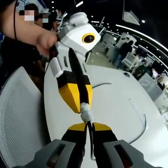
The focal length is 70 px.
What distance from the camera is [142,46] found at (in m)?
2.97

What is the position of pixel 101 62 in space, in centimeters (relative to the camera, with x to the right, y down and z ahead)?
(70.9, -89.9, 298.3)

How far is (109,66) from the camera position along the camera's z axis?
10.078ft

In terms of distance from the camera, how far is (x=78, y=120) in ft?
0.95

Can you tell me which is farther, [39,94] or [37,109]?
[39,94]

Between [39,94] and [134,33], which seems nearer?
[39,94]

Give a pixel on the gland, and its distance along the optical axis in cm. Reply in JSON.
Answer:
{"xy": [85, 112], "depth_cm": 10.9}

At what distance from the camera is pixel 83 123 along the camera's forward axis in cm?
9.6

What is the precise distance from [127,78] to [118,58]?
7.858 ft

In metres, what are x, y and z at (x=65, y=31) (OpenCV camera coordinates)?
(-0.035, -0.095, 0.106)

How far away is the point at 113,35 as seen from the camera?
12.041 feet

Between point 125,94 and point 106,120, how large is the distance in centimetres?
33.6

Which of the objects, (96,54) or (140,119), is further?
(96,54)

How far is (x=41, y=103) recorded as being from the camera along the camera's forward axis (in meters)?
0.31

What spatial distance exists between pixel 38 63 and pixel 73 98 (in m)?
0.84

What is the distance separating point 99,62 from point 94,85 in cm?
275.7

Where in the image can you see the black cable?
(91, 137)

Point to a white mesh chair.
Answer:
(14, 116)

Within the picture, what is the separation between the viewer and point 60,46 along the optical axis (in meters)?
0.12

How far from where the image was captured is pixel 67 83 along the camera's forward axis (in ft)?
0.35
